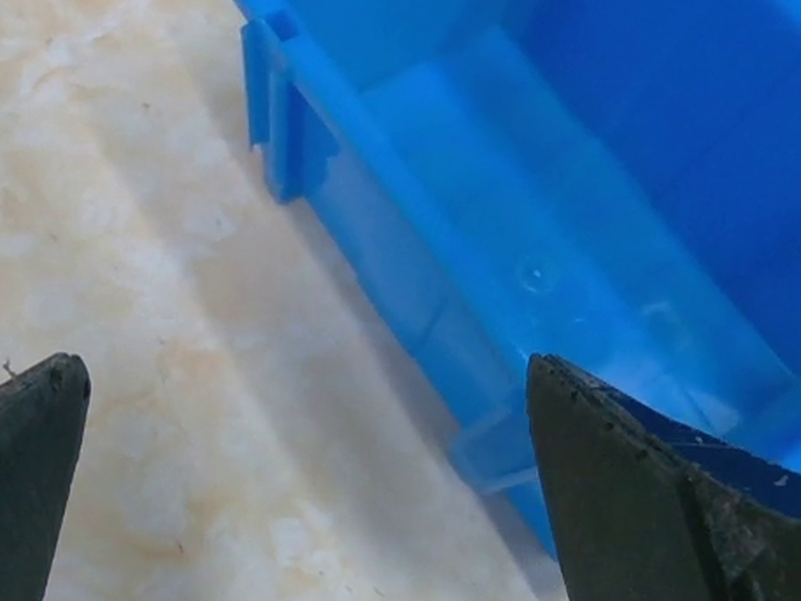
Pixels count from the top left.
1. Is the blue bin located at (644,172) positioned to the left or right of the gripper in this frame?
Right
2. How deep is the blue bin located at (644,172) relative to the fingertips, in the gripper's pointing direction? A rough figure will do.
6 in
